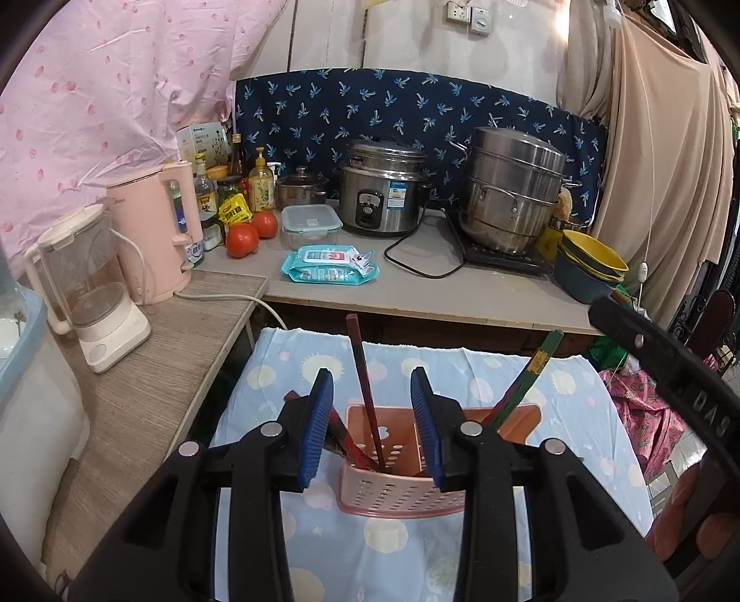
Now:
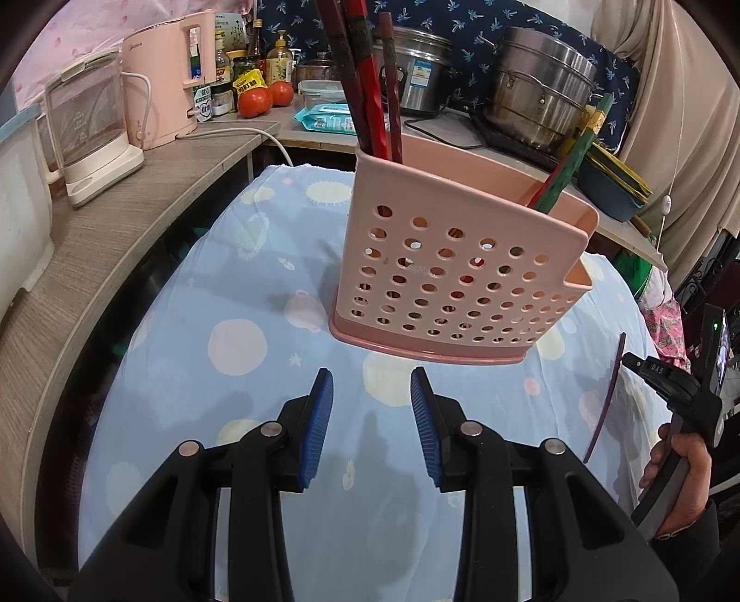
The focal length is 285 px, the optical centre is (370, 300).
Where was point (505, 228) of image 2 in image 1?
hidden
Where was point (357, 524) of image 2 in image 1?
out of view
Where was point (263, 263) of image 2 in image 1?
hidden
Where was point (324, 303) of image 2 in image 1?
[331, 485]
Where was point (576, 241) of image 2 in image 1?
hidden
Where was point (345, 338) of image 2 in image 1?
[349, 511]
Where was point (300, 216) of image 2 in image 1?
hidden
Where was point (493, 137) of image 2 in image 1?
[469, 252]
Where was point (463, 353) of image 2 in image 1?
[435, 511]
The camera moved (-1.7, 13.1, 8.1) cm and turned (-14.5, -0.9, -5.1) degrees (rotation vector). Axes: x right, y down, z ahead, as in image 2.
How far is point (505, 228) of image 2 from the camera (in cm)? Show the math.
Match in image 1: hidden, so can't triangulate
Depth by eye ≈ 12.9 cm
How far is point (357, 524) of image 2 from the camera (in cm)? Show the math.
Match in image 1: out of view, so can't triangulate
Depth by eye ≈ 13.9 cm
